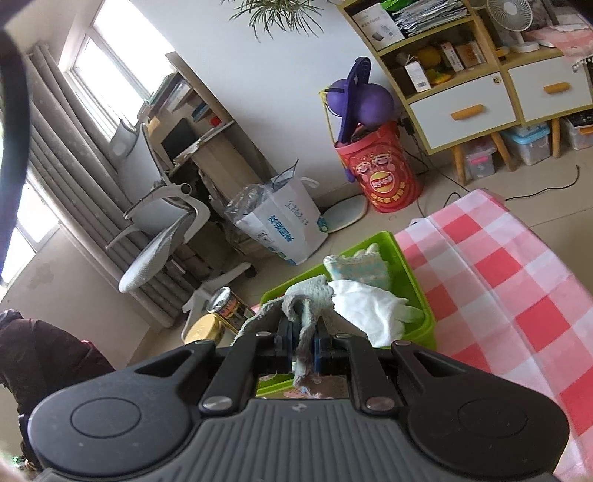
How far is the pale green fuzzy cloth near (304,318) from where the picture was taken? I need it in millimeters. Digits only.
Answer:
121
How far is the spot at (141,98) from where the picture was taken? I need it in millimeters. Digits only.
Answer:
1429
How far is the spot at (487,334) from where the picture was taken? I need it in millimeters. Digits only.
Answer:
257
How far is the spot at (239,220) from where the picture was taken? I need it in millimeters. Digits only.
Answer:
1225
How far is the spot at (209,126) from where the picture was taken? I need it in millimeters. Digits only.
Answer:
1417
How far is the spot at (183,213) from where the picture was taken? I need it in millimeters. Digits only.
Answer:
1219
